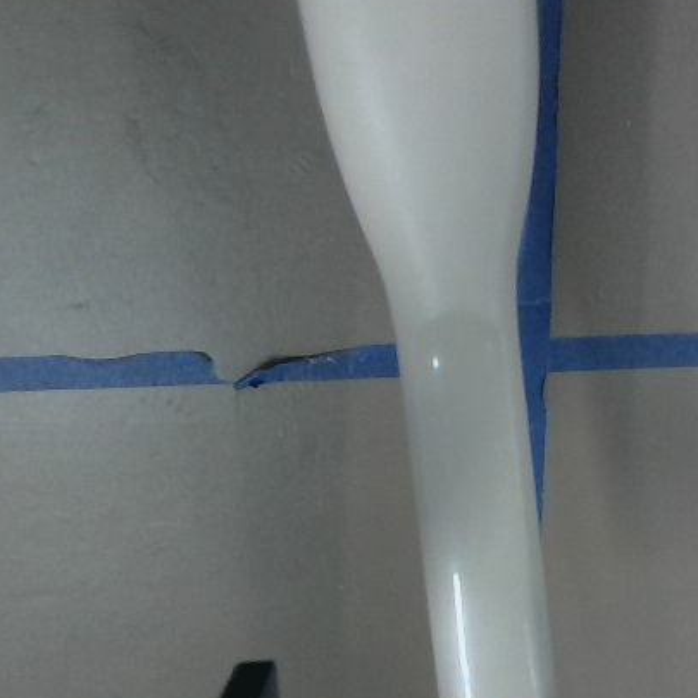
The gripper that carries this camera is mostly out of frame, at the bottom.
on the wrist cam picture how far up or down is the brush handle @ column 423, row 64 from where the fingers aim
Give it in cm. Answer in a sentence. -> Go 11.5 cm up.
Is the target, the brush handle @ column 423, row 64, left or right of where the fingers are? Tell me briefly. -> Left, I think.
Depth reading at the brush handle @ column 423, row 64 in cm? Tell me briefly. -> Estimated at 13.4 cm.
